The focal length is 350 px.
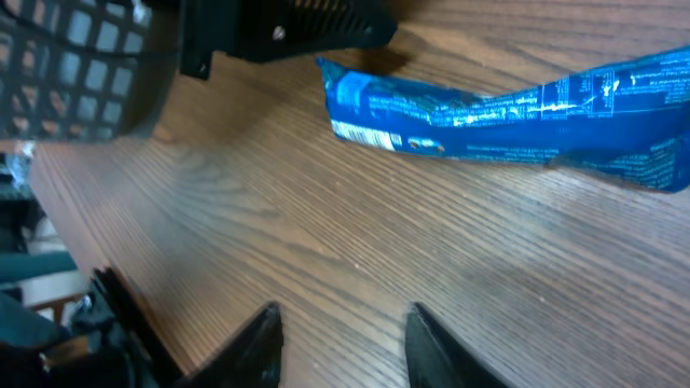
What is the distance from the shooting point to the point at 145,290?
405 millimetres

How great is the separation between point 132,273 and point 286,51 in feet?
1.246

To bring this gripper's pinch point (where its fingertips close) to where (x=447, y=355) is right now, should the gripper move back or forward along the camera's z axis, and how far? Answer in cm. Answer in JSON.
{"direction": "back", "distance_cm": 3.0}

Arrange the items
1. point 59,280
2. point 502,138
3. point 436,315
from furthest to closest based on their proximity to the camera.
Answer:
1. point 59,280
2. point 436,315
3. point 502,138

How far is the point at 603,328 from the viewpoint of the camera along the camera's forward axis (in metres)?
0.163

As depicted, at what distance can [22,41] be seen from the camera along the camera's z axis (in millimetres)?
277

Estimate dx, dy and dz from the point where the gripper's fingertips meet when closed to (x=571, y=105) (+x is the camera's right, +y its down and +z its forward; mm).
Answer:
(90, -69, 41)

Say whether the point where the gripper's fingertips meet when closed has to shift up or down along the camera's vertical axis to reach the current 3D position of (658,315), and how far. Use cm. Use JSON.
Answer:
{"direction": "down", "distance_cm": 1.9}

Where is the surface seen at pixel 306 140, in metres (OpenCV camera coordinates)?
(-0.028, -0.041, 0.275)

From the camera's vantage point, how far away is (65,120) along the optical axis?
1.097ft

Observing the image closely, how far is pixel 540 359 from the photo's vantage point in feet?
0.578

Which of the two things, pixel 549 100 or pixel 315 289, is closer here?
pixel 549 100

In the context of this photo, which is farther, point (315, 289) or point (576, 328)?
point (315, 289)

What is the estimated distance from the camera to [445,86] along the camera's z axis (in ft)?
0.697

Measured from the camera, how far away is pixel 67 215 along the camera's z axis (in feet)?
1.837

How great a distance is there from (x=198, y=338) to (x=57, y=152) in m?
0.492

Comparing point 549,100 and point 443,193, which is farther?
point 443,193

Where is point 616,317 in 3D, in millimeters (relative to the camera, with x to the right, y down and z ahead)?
(127, 58, 160)

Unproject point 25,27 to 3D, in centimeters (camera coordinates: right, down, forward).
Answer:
(-25.0, -13.0, 27.4)

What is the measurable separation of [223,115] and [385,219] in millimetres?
200

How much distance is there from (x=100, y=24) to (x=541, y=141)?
14.31 inches

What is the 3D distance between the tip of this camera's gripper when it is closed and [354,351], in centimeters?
16.3

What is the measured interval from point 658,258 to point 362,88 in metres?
0.160

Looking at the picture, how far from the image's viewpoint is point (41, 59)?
29.2cm

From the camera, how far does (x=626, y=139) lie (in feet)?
0.437

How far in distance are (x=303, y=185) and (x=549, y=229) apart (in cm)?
16.9

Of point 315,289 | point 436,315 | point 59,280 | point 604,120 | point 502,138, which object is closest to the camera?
point 604,120
